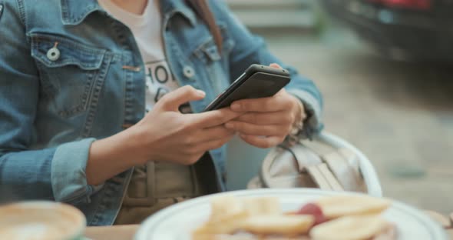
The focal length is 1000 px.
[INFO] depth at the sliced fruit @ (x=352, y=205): 1.03 m
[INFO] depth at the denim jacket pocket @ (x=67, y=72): 1.37 m
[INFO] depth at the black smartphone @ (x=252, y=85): 1.26 m
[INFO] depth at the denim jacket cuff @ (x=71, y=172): 1.27 m
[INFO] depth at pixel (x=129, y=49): 1.43 m
